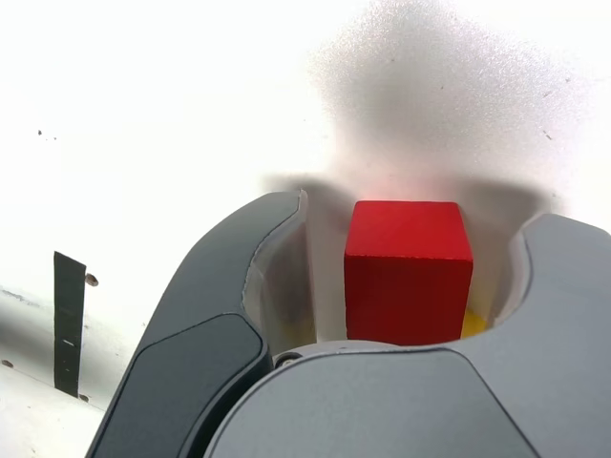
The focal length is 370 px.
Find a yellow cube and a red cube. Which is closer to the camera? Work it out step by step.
Yellow cube: at (472, 324), depth ≈ 16.8 cm
Red cube: at (410, 272), depth ≈ 12.0 cm
Comparison: 12.0 < 16.8
Closer: red cube
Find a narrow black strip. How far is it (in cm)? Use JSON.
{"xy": [67, 324], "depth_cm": 24.4}
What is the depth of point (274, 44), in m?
0.13
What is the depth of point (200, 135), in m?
0.15
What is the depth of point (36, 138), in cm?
17.3
